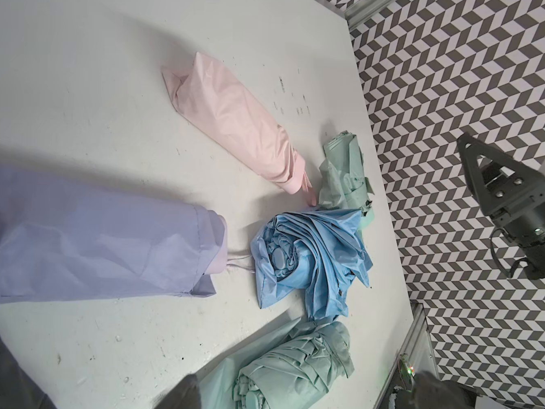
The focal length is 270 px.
| far object point <68, 234> vs point <132, 127> | point <132, 127> |
| far object point <2, 357> vs point <433, 91> | point <433, 91> |
| far object point <127, 266> vs point <508, 252> | point <508, 252> |
| true distance point <66, 141> to point <132, 127> | 5.0 centimetres |
| sensor-to-point <66, 141> distance | 22.0 centimetres |
| point <433, 91> to point <127, 266> straight line | 70.5 centimetres |
| distance from point <68, 234> to point <2, 357> | 6.6 centimetres |
